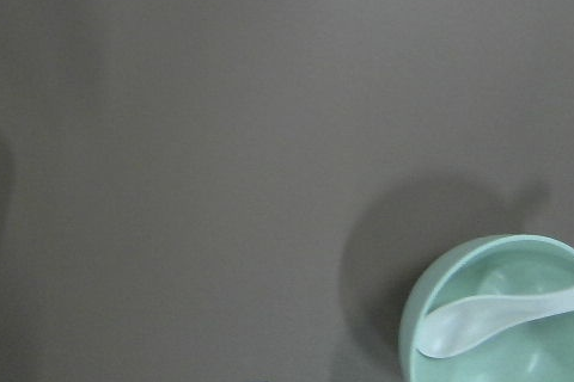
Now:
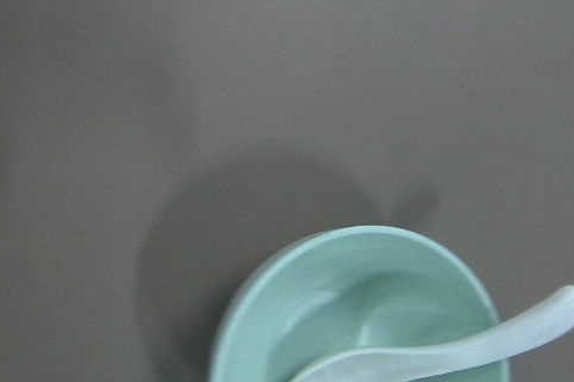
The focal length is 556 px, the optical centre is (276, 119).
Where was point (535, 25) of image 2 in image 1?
out of view
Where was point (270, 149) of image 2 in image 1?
[458, 170]
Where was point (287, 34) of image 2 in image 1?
[470, 83]
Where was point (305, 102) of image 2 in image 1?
[483, 134]
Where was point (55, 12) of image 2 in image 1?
[313, 74]
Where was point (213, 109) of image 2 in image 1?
[417, 141]
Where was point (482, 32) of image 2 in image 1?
out of view
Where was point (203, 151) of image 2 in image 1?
[411, 172]
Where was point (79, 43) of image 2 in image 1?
[328, 96]
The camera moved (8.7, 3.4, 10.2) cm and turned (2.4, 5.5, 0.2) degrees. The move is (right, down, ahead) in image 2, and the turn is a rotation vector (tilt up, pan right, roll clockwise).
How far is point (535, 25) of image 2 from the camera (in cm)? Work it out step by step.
In image 1: out of view, so can't triangulate
Depth by eye ≈ 32.4 cm
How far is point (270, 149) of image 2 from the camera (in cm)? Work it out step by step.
In image 1: (458, 170)
Lens distortion: small
With the camera's turn undone = (458, 170) rotated by (-2.4, -5.5, -0.2) degrees = (401, 191)
Parallax in x = 401 − 270 = 131 px
Pixels from centre = 401 − 276 = 125 px
Depth = (focal length × move right − pixels from centre × move ahead) / parallax = (556 × 8.7 − 125 × 10.2) / 131 = (4837.2 − 1275) / 131 = 3562.2 / 131 = 27.2 cm
